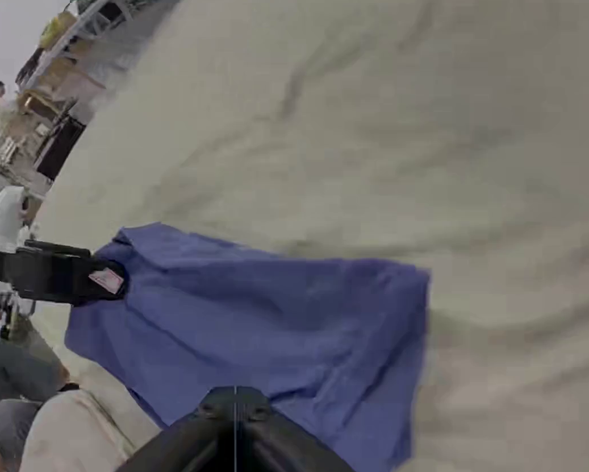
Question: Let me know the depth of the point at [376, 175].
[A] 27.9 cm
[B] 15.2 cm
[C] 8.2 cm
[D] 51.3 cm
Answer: A

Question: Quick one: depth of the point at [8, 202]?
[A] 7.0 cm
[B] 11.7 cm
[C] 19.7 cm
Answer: C

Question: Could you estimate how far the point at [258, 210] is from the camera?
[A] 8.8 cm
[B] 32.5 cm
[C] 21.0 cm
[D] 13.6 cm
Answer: B

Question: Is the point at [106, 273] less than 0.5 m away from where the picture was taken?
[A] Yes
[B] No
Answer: A

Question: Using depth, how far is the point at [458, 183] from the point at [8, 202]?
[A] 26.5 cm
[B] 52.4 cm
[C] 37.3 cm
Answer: C

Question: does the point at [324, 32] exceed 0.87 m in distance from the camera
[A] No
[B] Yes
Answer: A

